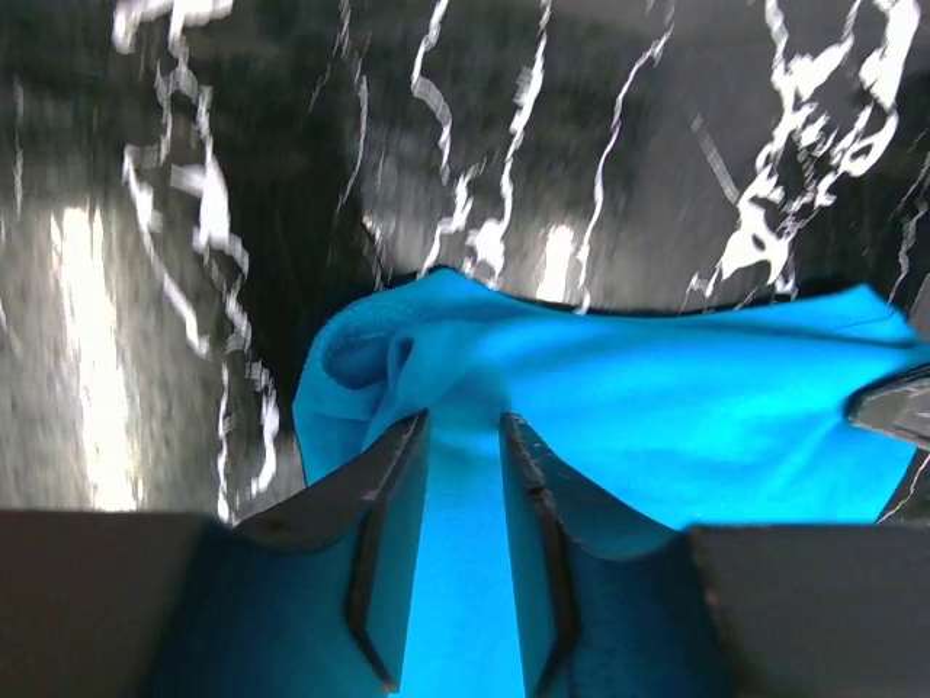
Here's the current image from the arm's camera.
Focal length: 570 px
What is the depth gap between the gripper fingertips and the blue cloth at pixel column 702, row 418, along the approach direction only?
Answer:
The blue cloth is 23 millimetres ahead.
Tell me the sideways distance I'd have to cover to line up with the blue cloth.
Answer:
About 79 millimetres to the right.
